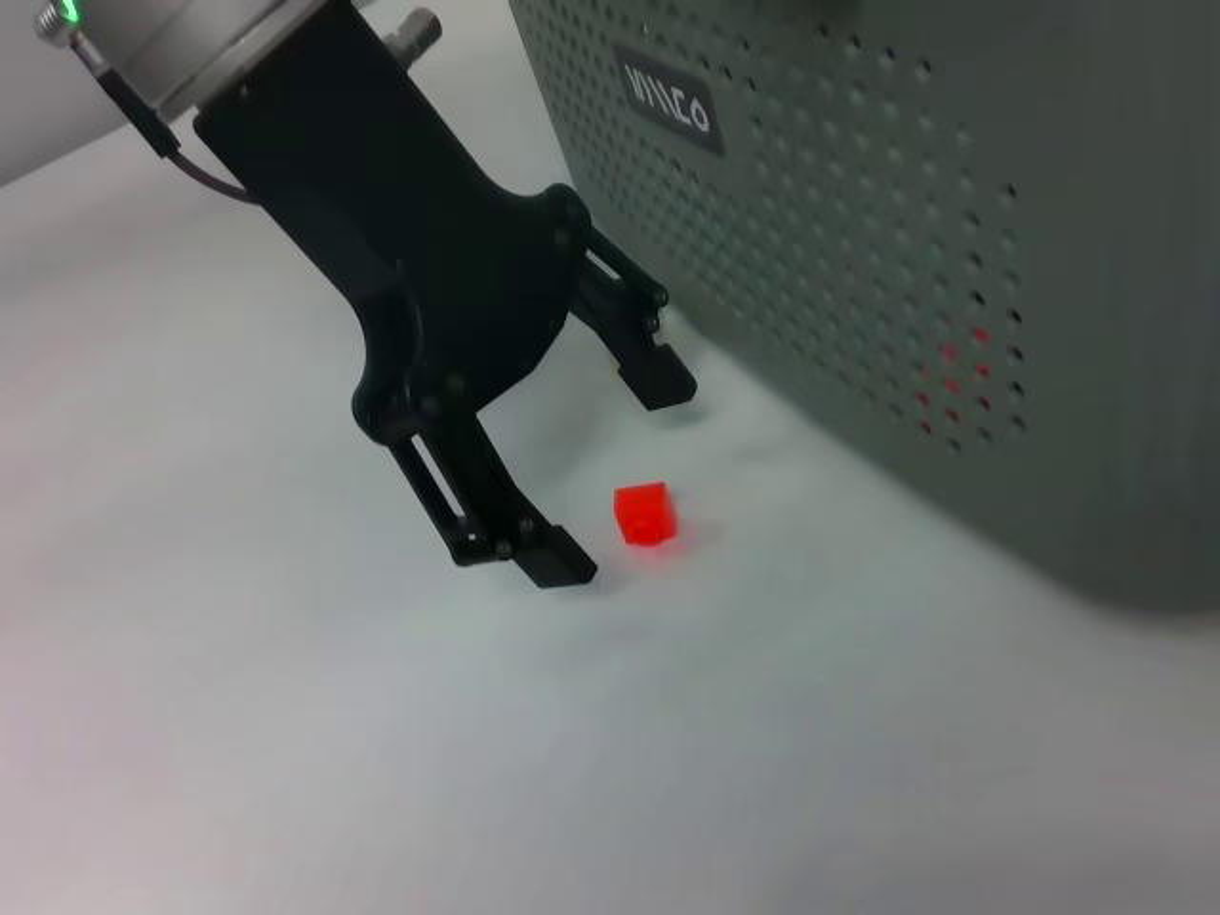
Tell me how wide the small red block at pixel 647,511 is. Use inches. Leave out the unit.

0.8

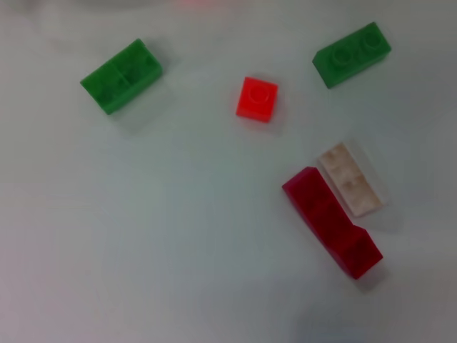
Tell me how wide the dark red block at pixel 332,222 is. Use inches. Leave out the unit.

0.6

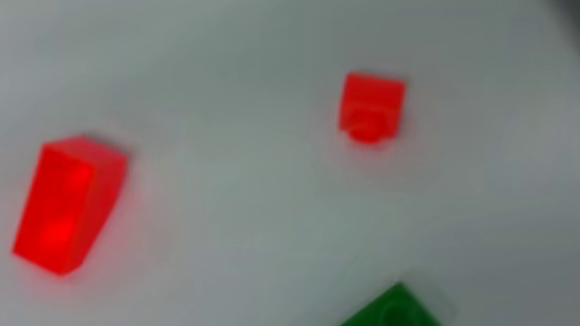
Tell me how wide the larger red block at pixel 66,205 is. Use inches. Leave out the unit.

0.9

